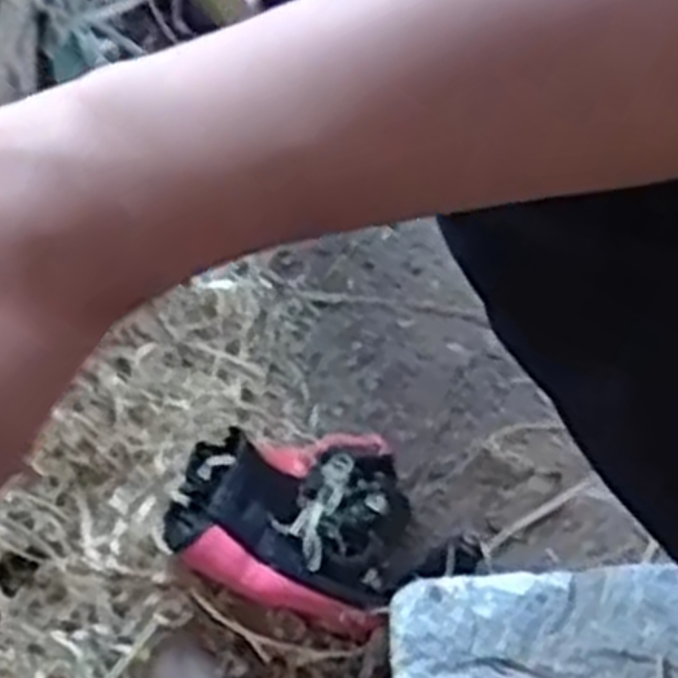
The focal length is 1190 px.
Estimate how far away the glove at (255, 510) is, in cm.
62.7
